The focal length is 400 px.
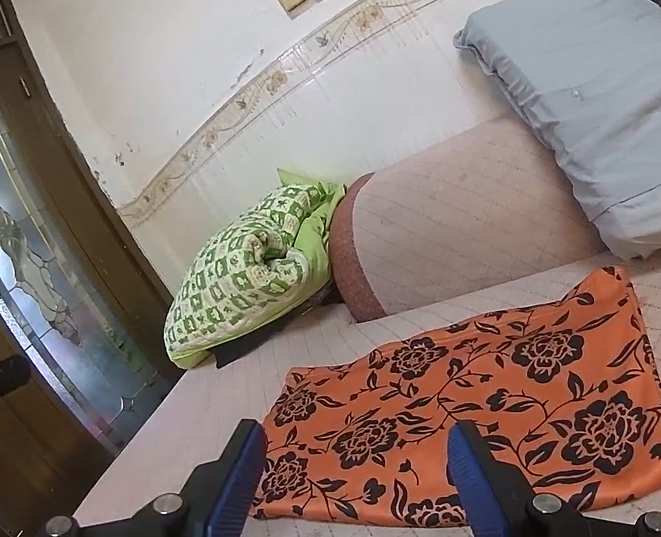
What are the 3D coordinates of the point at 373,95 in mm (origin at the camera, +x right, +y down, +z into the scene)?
(99, -428, 901)

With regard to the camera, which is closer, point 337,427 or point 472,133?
point 337,427

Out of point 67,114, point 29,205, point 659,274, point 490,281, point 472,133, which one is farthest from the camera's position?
point 67,114

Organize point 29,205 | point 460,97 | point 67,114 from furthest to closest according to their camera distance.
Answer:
point 67,114 → point 29,205 → point 460,97

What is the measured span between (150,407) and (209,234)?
66.0 centimetres

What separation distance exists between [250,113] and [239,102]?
0.174 ft

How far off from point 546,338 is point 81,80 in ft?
5.869

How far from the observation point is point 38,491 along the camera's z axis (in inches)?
32.48

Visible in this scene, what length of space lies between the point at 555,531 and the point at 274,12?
3.714ft

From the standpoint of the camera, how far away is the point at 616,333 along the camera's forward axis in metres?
0.290

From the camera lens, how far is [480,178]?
60.9 cm

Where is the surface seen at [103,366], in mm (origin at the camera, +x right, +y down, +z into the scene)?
(-794, 314, 1177)

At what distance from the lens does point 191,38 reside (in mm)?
1020

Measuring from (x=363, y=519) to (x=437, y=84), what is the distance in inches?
33.97

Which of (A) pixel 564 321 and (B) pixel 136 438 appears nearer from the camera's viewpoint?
(A) pixel 564 321

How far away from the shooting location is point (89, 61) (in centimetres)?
121.0

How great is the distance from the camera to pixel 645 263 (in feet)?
1.308

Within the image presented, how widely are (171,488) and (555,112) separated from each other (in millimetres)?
805

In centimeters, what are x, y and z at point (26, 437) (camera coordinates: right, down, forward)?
(-96.0, 47.8, 87.1)

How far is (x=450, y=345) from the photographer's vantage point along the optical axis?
46.4 centimetres

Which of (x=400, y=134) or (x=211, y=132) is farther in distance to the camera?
(x=211, y=132)

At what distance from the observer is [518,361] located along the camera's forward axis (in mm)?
364

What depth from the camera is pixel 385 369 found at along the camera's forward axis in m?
0.491
